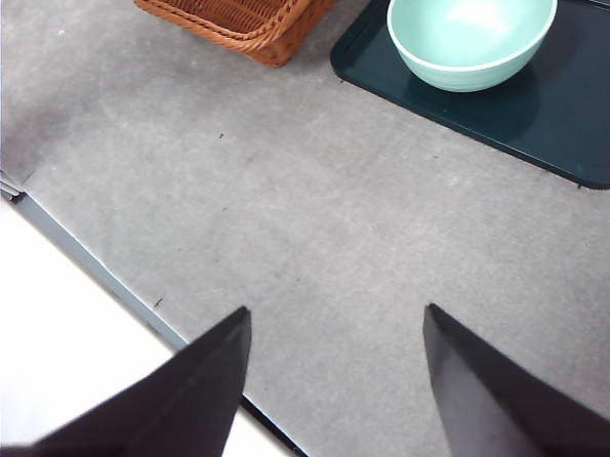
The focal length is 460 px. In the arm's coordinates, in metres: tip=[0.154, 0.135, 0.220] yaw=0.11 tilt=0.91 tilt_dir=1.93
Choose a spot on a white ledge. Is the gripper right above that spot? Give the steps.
White ledge: pixel (72, 344)
Spot straight below the gripper: (428, 403)
Gap right in the image: about -0.281 m
Gap up in the image: about 0.049 m
Image right, in the arm's axes = (cos(yaw), sin(yaw)) = (cos(0.11), sin(0.11)) = (0.994, 0.110)
Image up, in the arm's axes = (-sin(yaw), cos(yaw)) = (-0.110, 0.994)
Move = gap right * image right + gap up * image up = -0.281 * (0.994, 0.110) + 0.049 * (-0.110, 0.994) = (-0.285, 0.018) m
Target = tip + move = (0.154, 0.135) + (-0.285, 0.018) = (-0.131, 0.153) m
Length of the move = sqrt((-0.285)^2 + 0.018^2) = 0.286 m
Lined up (within 0.02 m)? 0.286 >= 0.02, so no
